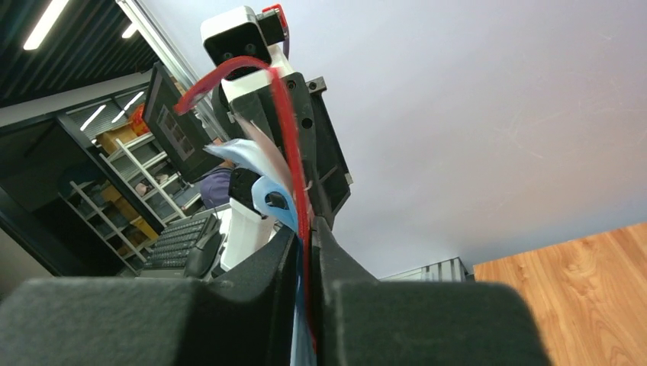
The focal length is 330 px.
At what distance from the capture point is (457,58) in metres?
0.560

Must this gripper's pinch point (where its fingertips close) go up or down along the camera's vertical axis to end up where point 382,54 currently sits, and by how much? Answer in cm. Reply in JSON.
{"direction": "up", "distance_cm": 24.9}

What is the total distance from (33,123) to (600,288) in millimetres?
4532

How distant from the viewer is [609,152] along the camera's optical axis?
1.836ft

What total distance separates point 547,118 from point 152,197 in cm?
419.8

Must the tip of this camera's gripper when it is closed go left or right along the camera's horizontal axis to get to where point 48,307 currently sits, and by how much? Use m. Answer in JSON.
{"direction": "left", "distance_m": 0.021}

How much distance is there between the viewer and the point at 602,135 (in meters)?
0.551

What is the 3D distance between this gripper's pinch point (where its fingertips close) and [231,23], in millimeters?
165

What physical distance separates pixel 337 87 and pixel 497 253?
49.6 centimetres

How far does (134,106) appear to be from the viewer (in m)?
4.322

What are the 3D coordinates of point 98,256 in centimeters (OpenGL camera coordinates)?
(-269.5, -91.5, -393.9)

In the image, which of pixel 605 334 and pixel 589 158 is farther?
pixel 589 158

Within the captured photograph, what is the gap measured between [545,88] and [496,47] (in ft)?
0.354

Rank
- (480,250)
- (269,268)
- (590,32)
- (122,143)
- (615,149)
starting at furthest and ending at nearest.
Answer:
(122,143), (480,250), (615,149), (590,32), (269,268)

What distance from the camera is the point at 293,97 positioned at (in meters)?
0.234

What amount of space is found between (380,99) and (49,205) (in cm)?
450.0

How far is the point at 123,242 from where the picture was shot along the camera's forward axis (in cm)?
418.9

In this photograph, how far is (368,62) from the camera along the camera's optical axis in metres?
0.604

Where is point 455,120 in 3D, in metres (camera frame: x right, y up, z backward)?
(0.252, 0.112, -0.609)

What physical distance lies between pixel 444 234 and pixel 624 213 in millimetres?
315

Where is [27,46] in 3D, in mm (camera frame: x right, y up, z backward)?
(-2332, 1066, -2588)

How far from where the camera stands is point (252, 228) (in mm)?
428

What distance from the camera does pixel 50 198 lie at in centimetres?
373.7

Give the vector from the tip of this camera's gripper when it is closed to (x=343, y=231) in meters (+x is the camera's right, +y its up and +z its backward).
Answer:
(0.062, -0.104, -0.654)

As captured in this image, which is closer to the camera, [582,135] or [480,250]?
[582,135]

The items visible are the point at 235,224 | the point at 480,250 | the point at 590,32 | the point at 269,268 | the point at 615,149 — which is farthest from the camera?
the point at 480,250

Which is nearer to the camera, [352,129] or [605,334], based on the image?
[605,334]
